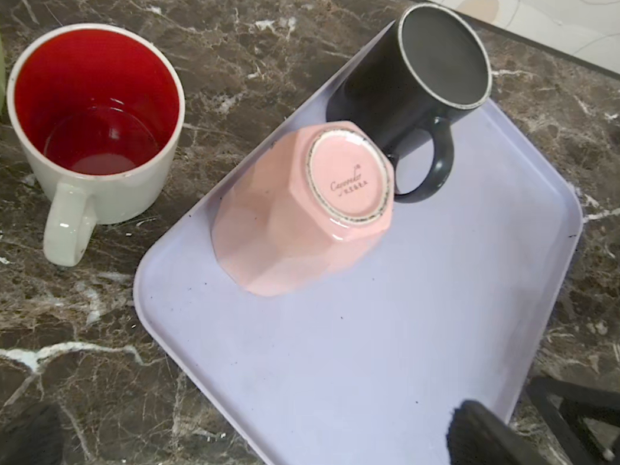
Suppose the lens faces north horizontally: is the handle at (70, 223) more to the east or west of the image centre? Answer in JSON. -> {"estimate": "west"}
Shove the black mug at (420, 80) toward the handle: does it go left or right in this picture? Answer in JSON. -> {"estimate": "left"}
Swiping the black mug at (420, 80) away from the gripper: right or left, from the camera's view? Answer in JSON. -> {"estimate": "right"}
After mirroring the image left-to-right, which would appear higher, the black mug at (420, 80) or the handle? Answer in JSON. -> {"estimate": "the black mug"}
